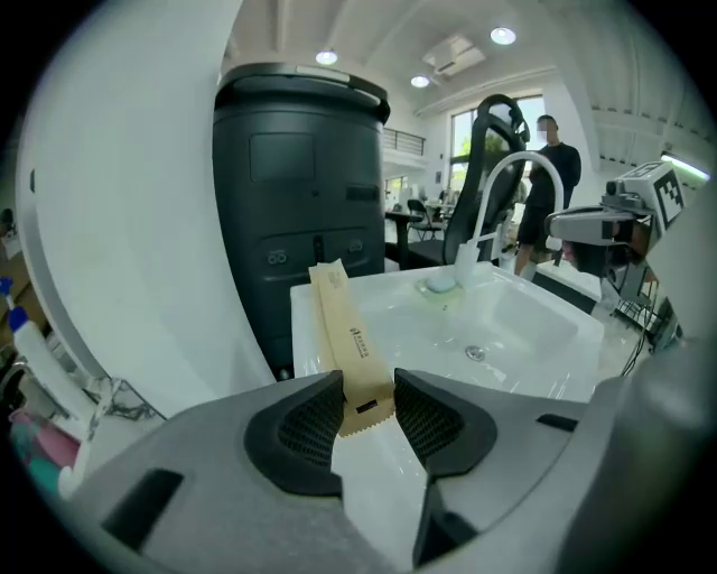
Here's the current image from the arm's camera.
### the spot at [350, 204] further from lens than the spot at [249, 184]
yes

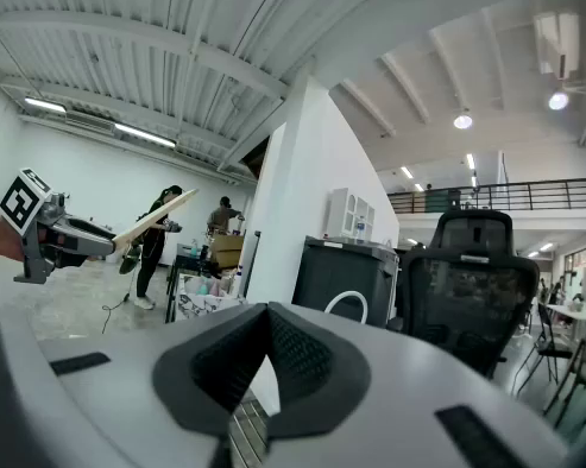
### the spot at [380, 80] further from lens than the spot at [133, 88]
yes

